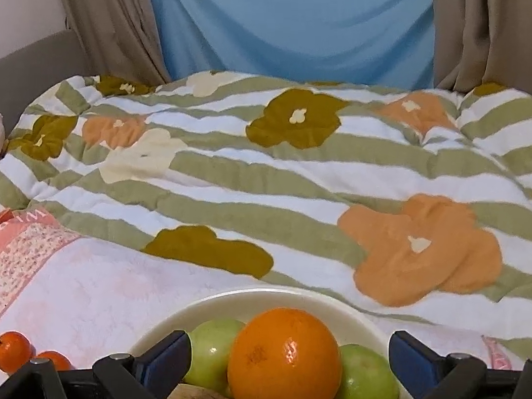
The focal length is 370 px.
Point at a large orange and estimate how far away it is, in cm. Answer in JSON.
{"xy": [285, 365], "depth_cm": 15.3}
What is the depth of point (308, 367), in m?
0.154
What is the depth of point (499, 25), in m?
0.718
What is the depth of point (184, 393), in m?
0.158
